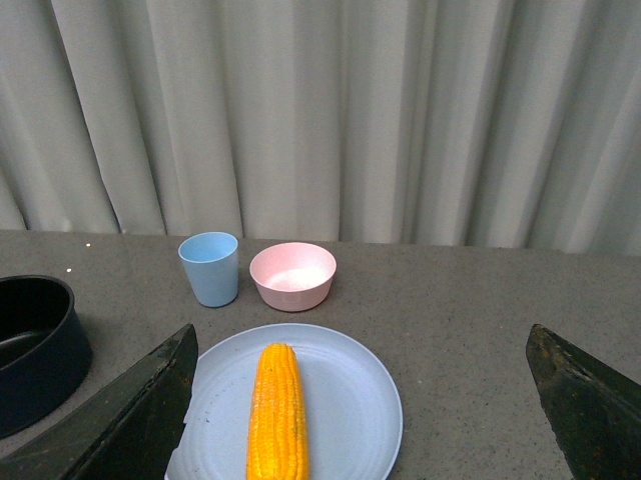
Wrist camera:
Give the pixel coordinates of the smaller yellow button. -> Smaller yellow button not found.
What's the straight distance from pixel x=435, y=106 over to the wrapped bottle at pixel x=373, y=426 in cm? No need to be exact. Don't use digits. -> Not in this picture.
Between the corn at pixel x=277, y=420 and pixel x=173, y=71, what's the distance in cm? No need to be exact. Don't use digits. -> Forty-eight centimetres.
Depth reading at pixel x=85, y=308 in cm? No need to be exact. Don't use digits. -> Fifty-five centimetres.
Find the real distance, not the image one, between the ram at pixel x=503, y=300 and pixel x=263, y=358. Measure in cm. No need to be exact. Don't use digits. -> Can't see any ram.
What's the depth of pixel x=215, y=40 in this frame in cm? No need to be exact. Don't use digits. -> Fifty-five centimetres.
